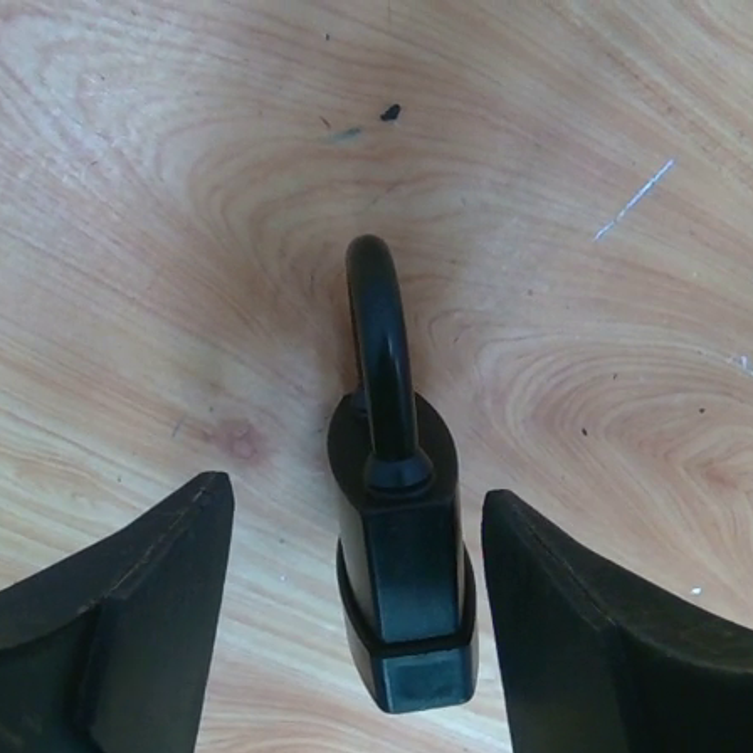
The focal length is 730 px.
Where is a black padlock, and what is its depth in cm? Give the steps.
Position in the image: (400, 562)
Edges: (359, 240), (423, 708)
Size in pixels = sqrt((423 - 359)**2 + (708 - 240)**2) = 472 px
Actual size ~ 9.0 cm
Depth = focal length * actual size / size in pixels = 730 * 9.0 / 472 = 13.9 cm
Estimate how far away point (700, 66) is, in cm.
14.4
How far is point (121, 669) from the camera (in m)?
0.083
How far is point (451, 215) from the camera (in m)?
0.154
